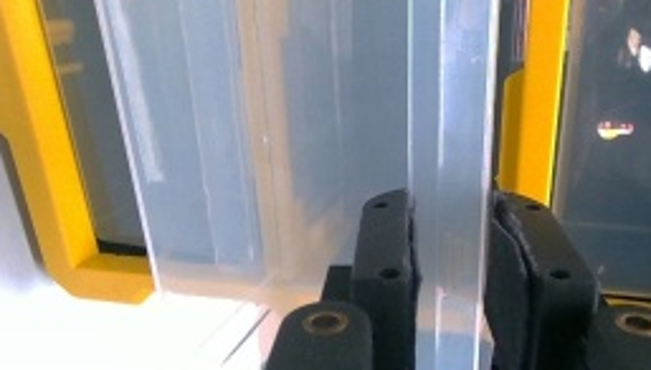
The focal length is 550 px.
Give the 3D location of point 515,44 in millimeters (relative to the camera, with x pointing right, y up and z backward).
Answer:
(59, 44, -168)

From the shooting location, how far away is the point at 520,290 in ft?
0.265

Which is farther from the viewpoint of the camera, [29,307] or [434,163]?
[29,307]

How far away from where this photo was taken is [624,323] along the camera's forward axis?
0.226ft

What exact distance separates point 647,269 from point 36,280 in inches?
10.02

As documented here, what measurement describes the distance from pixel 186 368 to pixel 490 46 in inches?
12.97

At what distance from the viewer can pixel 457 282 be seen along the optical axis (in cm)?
10.0

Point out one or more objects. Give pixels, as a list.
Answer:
- clear plastic drawer (287, 112)

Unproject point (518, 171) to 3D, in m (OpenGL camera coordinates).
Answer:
(0.064, 0.005, -0.177)

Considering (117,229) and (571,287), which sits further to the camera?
(117,229)

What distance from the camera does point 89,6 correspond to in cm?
21.4

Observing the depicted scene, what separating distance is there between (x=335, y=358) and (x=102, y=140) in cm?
19.3

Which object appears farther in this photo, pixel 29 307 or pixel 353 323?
pixel 29 307

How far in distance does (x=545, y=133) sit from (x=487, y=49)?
0.091m

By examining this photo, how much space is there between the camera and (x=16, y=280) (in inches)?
9.79

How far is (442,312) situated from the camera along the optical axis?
10.2 centimetres

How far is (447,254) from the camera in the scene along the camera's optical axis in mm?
100

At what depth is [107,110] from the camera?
0.228 m
